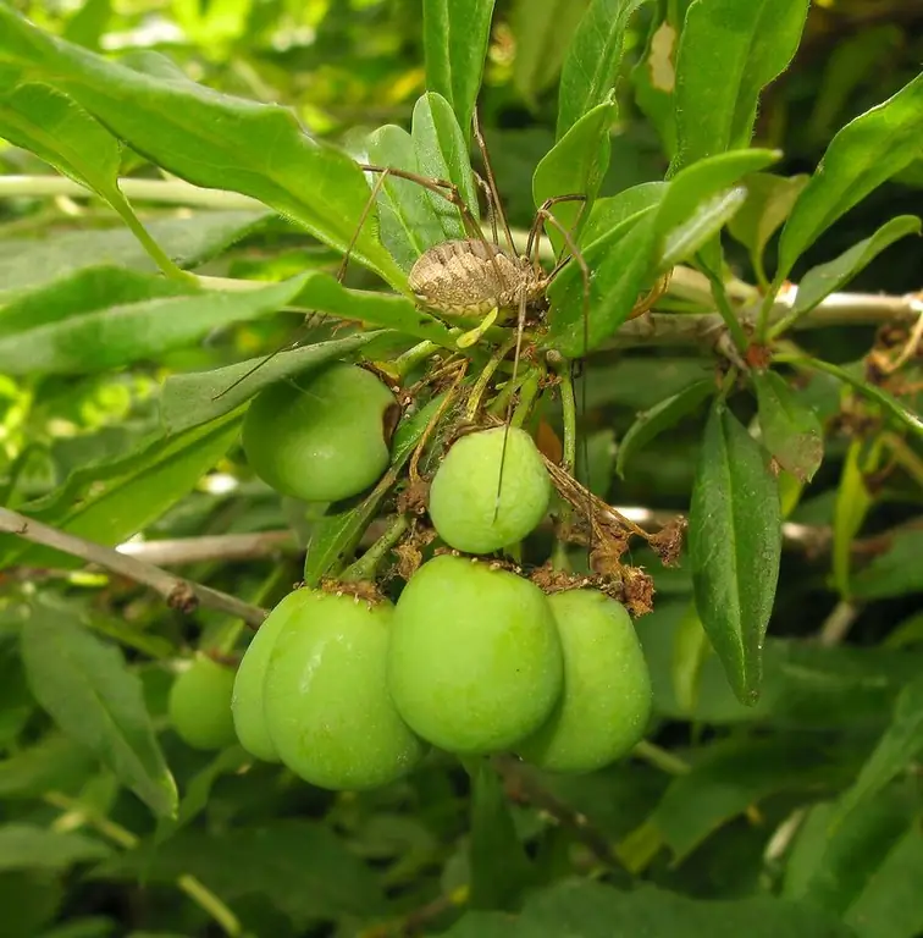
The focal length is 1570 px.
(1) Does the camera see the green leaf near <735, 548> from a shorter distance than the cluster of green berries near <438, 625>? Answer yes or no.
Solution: no
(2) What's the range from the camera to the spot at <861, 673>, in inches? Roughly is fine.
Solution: It's 6 in away.
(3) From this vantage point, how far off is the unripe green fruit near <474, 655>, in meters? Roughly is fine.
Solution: Around 0.09 m.
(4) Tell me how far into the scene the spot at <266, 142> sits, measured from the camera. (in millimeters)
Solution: About 93 mm.
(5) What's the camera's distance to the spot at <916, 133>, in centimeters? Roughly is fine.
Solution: Depth: 11 cm.
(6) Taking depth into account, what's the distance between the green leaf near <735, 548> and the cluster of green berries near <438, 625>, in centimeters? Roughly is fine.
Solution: That's roughly 3 cm.
